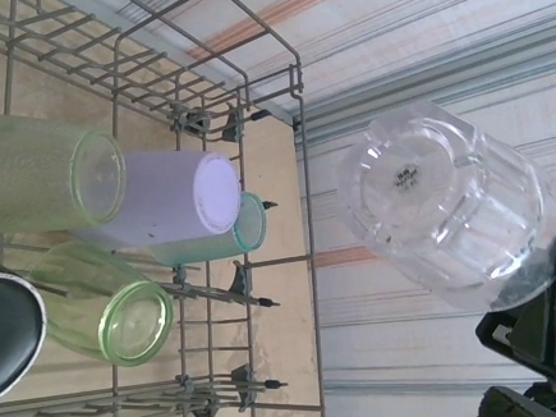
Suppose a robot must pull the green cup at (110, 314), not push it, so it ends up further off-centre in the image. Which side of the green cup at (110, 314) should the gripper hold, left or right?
Left.
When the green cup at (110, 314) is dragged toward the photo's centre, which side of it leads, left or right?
Right.
